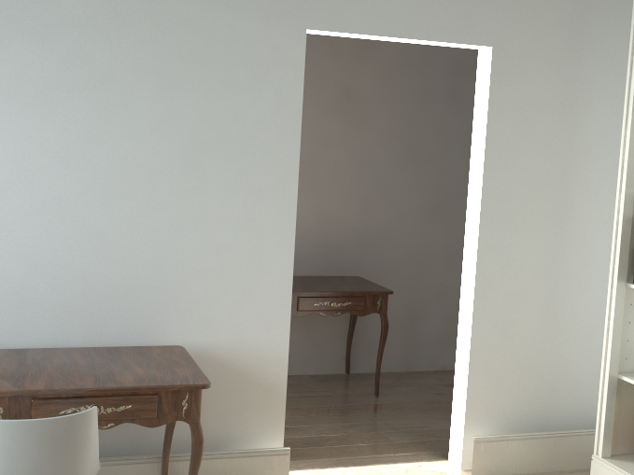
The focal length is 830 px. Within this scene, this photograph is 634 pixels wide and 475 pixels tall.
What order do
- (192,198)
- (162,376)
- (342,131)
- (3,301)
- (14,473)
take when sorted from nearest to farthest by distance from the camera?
1. (14,473)
2. (162,376)
3. (3,301)
4. (192,198)
5. (342,131)

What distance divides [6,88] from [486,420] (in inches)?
104

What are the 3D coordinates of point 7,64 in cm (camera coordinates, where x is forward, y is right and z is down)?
(311, -119, -67)

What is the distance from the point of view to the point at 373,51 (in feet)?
17.6

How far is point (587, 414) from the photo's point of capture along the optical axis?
14.0 ft

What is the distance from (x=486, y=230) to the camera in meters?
3.93

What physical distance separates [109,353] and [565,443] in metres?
2.27

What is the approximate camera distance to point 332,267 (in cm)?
545

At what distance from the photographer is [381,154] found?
5468 mm

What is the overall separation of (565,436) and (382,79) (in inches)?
98.0

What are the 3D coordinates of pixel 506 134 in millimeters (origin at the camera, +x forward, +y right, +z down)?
(3904, 880, -479)

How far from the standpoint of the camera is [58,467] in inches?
92.6

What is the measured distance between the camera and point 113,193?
10.9ft

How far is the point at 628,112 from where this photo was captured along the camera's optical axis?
364 centimetres

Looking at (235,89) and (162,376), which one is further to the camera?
(235,89)

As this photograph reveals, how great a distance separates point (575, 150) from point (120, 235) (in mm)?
2194

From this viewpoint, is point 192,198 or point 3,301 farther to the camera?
point 192,198

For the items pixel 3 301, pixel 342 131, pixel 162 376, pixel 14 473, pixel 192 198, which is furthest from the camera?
pixel 342 131

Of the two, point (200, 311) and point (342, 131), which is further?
point (342, 131)

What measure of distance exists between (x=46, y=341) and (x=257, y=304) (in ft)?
2.92

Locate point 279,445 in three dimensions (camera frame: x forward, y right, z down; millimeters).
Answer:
(3707, -168, 924)

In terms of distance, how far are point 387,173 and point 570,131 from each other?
1659 millimetres

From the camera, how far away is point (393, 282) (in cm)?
562
